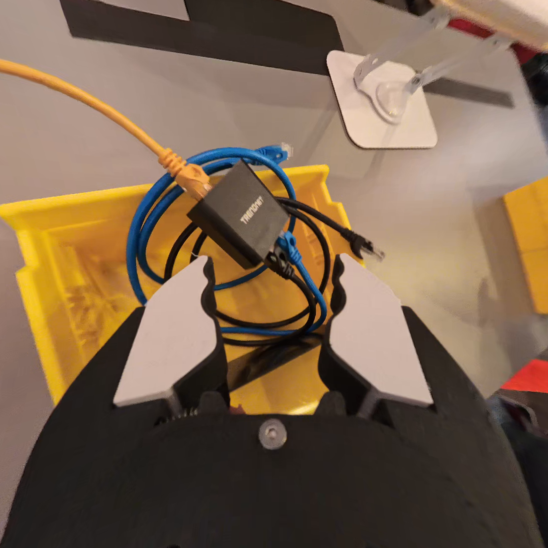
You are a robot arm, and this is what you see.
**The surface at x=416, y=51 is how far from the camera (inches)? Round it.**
It's roughly 19 inches from the lens.

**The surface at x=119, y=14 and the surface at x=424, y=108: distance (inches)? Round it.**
Roughly 20 inches.

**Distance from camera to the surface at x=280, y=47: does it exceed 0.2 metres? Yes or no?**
yes

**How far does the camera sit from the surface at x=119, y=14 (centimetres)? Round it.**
That's 26 centimetres.

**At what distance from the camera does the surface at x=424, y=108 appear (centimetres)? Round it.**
Roughly 45 centimetres from the viewpoint.

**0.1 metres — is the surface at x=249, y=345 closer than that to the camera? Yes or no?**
no

